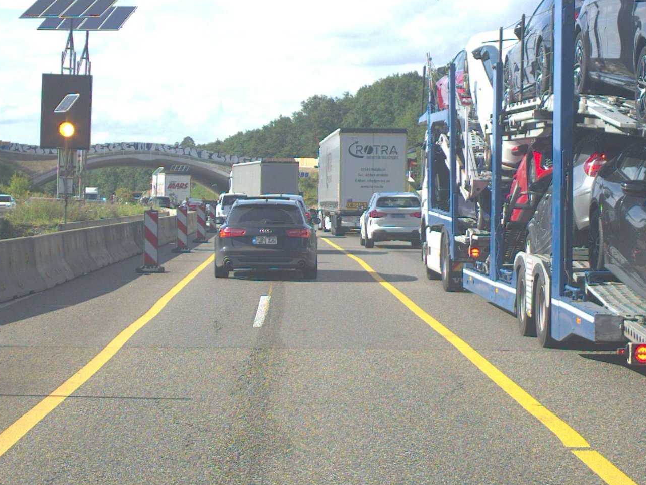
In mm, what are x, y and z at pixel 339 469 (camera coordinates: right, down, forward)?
(89, 1247, 9568)

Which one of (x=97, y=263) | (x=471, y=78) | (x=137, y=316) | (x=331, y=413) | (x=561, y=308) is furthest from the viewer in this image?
(x=97, y=263)

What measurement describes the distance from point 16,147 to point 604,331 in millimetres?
5321

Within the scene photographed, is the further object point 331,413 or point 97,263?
point 97,263

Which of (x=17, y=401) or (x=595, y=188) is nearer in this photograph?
(x=17, y=401)

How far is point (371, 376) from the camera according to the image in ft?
47.5

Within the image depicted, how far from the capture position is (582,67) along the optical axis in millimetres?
15645

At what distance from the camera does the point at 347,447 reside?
10.4m

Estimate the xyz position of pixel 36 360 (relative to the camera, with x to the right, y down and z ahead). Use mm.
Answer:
(-2578, 1055, 15552)

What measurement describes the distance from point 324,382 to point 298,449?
362 centimetres

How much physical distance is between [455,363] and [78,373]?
139 inches

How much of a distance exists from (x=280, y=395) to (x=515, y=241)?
1274 centimetres

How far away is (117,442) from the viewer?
10.5 m

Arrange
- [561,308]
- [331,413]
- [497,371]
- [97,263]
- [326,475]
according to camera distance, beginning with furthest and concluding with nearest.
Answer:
[97,263]
[561,308]
[497,371]
[331,413]
[326,475]

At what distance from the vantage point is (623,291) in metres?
15.5

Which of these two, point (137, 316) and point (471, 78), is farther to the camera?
point (471, 78)

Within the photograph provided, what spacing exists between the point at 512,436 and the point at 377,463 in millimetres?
1483

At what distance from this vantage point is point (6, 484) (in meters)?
9.03

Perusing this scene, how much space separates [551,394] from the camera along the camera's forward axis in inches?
523

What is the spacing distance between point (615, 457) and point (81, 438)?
326cm

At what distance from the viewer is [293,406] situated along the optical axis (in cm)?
1248

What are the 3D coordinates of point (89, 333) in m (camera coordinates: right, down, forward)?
(-2.51, 0.96, 18.53)

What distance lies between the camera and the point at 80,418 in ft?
38.1
